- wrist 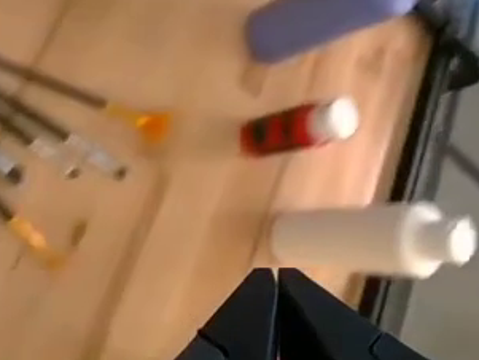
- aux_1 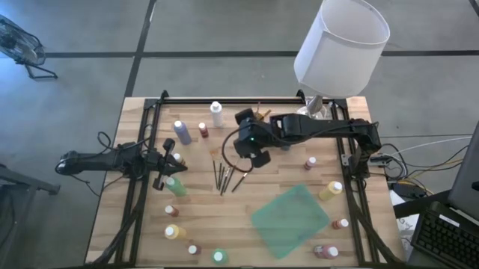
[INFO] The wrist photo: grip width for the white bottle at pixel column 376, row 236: 47 mm
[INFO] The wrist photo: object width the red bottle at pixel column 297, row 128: 30 mm
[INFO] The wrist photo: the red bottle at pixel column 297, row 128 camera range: 370 mm
